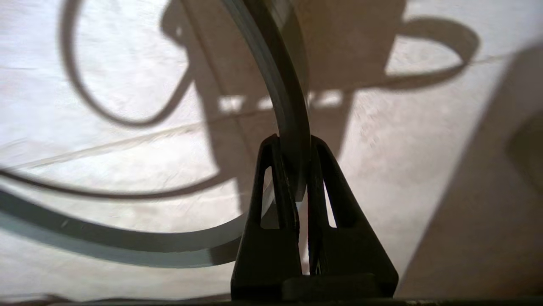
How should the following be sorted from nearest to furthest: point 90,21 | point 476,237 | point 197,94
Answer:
point 90,21, point 197,94, point 476,237

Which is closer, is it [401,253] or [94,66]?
[94,66]

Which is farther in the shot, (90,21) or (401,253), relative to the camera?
(401,253)

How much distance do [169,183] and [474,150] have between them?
25.5 centimetres

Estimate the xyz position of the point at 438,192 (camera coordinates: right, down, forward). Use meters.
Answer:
(0.174, 0.038, 0.277)

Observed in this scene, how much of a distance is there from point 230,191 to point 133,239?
82 millimetres

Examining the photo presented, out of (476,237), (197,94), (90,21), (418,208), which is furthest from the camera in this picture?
(476,237)

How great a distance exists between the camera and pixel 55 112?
0.16 metres

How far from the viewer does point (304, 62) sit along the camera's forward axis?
6.01 inches

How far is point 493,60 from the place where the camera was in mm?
158

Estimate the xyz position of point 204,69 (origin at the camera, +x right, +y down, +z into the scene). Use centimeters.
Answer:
(-3.5, -4.6, 14.5)

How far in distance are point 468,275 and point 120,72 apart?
0.66 metres

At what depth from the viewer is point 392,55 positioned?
15.1 centimetres

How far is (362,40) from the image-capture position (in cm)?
14.5

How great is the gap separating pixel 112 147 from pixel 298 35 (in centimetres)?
13.9

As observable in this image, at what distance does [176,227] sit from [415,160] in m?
0.23

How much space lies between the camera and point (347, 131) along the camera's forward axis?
0.638 feet

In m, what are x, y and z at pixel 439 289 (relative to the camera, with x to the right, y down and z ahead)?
(0.360, 0.284, 0.568)

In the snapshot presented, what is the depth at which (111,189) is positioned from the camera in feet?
0.72

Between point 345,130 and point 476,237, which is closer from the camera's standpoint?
point 345,130

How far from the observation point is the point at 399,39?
14.5 centimetres

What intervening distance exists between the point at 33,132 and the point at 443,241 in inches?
18.45

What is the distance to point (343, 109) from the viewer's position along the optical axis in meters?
0.18
